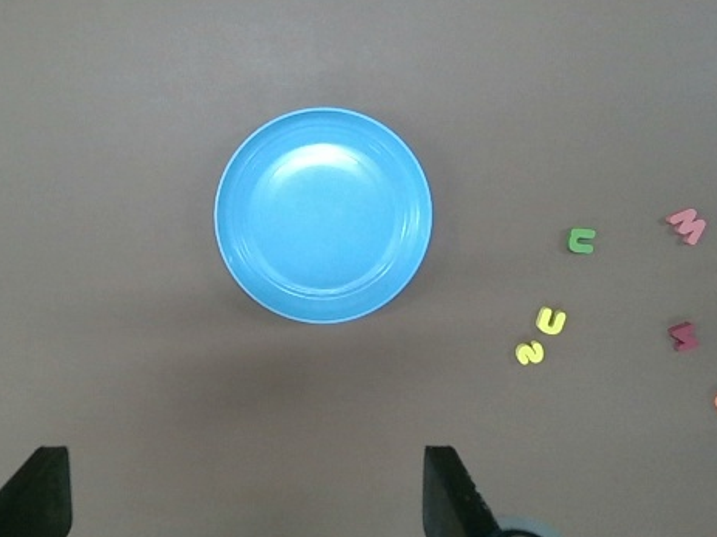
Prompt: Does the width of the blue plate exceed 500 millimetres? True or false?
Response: false

